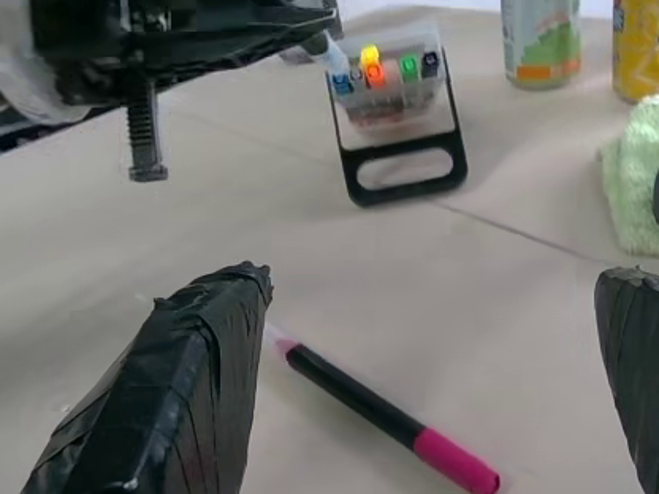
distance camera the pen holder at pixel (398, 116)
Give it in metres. ~0.401 metres.
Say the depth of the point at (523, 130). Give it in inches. ~17.6 inches.
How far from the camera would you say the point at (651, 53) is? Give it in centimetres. ~41.4 centimetres.
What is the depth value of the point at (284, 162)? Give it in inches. ~19.3 inches.
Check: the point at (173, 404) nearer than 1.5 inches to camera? No.
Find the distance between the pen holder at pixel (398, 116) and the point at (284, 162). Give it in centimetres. ~12.1 centimetres.
